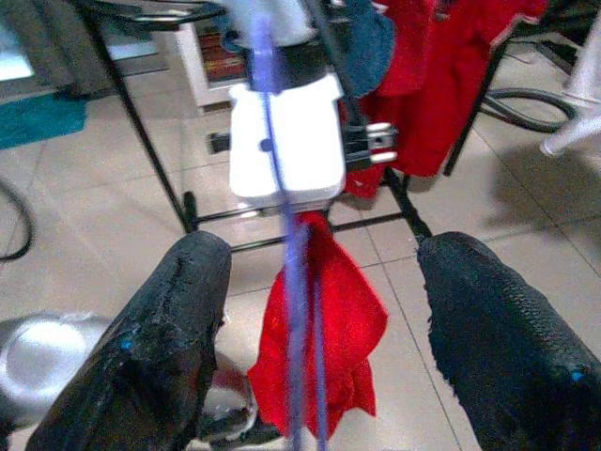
I'd like to know which is nearer the camera: point (233, 137) or point (175, 401).
Point (175, 401).
Need the farther of point (476, 219) and point (172, 368) from the camera.
Point (476, 219) is further.
What distance is point (503, 401) from the camera at?
It's about 6.6 cm away.
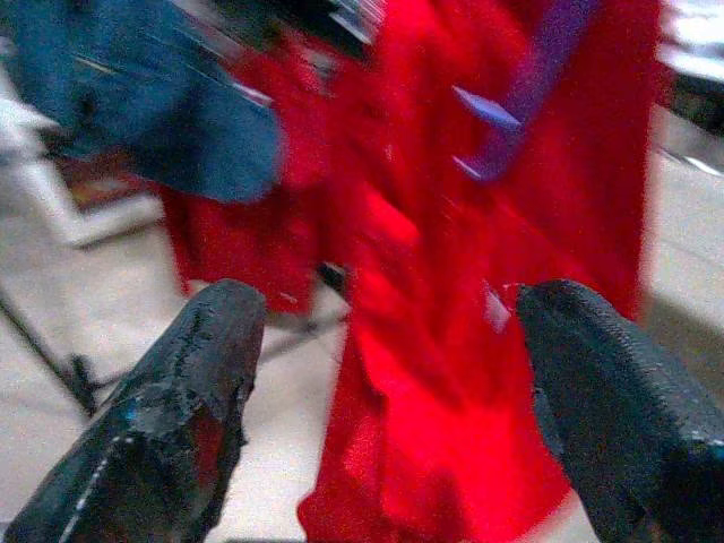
What distance is point (301, 276) from the camera at?
It's about 92.7 cm away.
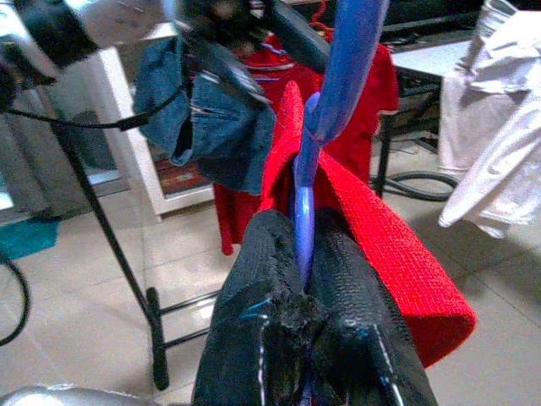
What distance is point (461, 69) from the camera at?
It's about 76.5 cm away.
